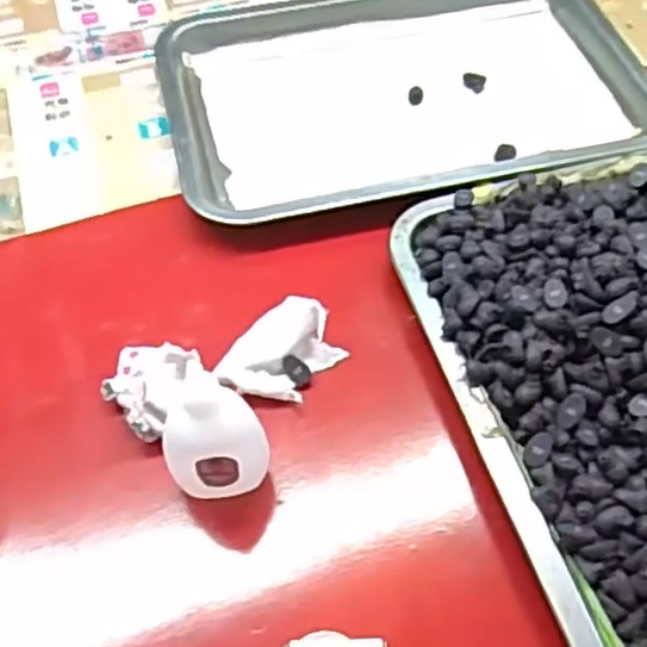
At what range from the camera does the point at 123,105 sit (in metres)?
0.57

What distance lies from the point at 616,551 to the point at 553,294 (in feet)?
0.42

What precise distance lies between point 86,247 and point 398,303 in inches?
7.50

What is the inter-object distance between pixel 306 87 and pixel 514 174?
0.576ft

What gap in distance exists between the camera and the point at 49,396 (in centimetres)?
42.4

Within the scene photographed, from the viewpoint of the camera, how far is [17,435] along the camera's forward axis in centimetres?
40.9

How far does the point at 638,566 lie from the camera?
0.34m

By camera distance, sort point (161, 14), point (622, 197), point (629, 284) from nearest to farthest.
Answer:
point (629, 284)
point (622, 197)
point (161, 14)

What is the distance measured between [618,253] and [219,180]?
241 millimetres

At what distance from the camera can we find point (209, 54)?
0.59m

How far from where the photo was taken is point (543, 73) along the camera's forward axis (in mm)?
566

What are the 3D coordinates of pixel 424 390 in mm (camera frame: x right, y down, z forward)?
(53, 35, 421)

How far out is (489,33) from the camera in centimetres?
60.2

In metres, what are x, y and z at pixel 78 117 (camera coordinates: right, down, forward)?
(-0.168, -0.140, 0.563)

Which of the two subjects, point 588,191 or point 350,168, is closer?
point 588,191

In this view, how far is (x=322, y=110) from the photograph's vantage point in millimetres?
561

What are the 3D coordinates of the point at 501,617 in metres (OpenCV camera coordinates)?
(0.078, 0.129, 0.347)

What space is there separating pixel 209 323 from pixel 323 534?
34.9 cm

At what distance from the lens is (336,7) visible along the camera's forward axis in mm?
633

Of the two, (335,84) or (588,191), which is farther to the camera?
(335,84)

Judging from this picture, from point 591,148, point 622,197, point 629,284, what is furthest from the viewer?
point 591,148

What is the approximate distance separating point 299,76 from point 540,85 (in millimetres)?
166

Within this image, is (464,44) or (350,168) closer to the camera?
(350,168)
